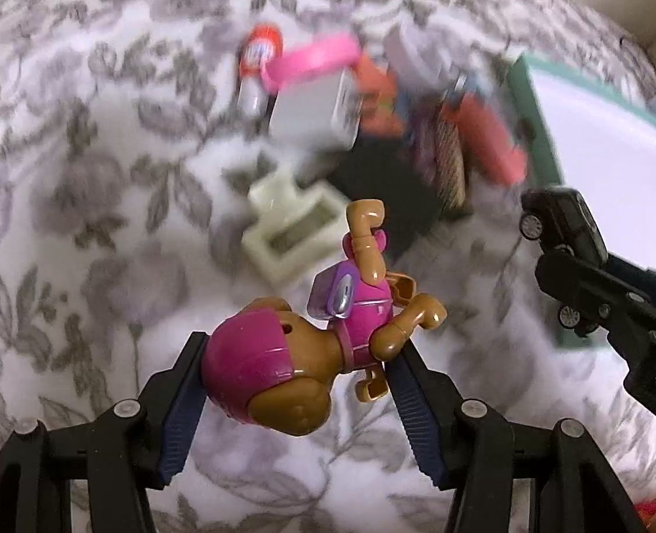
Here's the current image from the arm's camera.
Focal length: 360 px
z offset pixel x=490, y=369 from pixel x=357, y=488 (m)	0.027
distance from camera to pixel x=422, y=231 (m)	0.173
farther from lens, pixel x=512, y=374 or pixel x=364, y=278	pixel x=512, y=374
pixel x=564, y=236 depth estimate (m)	0.124
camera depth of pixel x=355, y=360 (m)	0.106
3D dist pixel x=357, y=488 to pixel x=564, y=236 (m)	0.156
